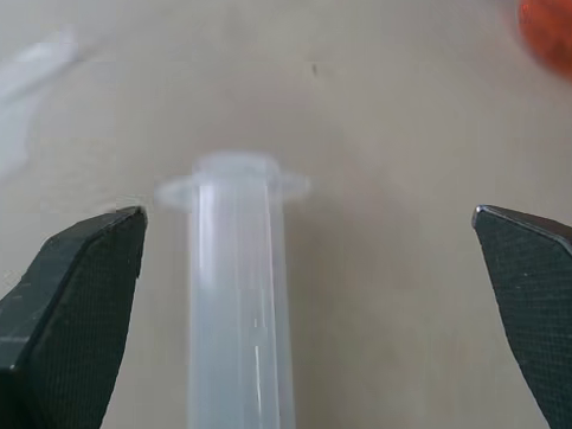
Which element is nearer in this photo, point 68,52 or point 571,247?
point 571,247

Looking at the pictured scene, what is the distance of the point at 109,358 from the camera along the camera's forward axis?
0.077m

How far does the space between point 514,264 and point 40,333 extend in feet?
0.258

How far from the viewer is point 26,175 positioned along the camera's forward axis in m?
0.206

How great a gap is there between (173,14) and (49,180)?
99 mm

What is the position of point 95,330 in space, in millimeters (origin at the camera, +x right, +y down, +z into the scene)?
(-29, 18, 71)

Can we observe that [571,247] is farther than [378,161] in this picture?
No

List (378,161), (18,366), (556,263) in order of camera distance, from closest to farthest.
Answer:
(18,366), (556,263), (378,161)

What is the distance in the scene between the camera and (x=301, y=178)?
18.5 centimetres

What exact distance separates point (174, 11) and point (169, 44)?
19mm

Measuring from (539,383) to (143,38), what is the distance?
211 millimetres

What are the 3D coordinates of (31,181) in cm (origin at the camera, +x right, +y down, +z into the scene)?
(-11.4, -1.5, 20.4)

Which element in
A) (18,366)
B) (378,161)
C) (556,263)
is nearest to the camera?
(18,366)

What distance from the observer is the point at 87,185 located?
20.0cm

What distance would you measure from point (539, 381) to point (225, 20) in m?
0.198

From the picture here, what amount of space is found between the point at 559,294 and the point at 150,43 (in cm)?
20.3

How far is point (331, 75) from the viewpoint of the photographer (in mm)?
205

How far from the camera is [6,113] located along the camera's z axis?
0.216 meters

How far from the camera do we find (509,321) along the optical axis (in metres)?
0.089

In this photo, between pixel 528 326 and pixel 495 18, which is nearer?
pixel 528 326

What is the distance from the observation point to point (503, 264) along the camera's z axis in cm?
9.2

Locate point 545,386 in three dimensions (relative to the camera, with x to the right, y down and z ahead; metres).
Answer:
(0.042, 0.028, 0.078)

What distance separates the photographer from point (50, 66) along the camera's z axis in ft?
0.723
